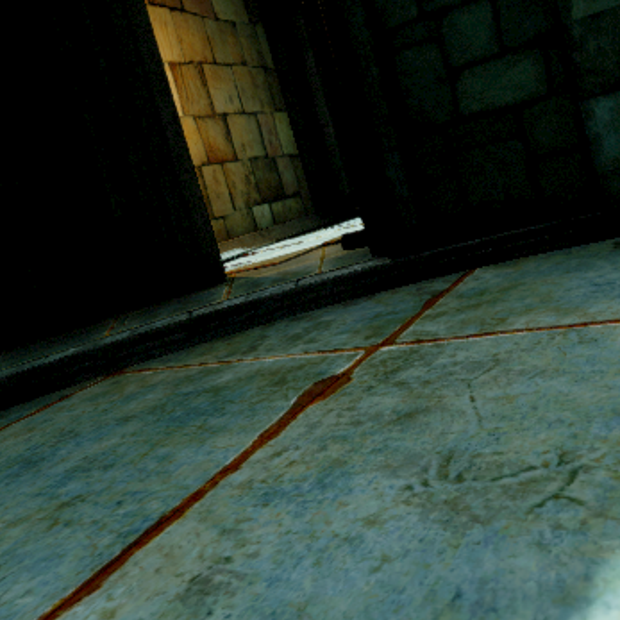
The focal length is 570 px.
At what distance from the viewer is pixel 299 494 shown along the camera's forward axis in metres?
1.36

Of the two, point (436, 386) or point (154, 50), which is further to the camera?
point (154, 50)

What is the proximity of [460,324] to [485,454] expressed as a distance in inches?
40.2

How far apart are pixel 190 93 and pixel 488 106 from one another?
5976mm

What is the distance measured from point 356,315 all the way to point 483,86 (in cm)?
152

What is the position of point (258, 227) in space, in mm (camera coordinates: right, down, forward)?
(-747, -1288, 8912)

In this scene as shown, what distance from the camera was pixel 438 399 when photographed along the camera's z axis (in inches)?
62.8

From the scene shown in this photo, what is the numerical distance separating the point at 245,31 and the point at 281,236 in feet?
11.4

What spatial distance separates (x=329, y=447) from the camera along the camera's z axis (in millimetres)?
1538

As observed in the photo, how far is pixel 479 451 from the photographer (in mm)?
1262

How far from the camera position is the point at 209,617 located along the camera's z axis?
107 cm

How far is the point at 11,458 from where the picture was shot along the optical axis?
234 centimetres

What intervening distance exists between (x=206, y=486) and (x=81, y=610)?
39cm

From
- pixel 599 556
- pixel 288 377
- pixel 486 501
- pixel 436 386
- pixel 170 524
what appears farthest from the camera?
pixel 288 377

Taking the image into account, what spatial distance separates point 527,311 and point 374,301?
1115 millimetres

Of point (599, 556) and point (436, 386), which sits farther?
point (436, 386)

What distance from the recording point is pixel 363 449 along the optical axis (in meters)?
1.46

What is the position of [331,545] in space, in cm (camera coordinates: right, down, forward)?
(5, 43, 113)

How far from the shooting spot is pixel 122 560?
136 centimetres

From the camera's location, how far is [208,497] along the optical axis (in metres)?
1.50

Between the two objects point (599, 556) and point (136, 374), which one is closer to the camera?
point (599, 556)

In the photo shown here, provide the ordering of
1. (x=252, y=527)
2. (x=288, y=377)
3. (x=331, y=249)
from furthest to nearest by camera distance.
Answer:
(x=331, y=249) → (x=288, y=377) → (x=252, y=527)

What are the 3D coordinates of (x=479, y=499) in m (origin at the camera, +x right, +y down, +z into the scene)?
(0.33, 0.35, 1.10)
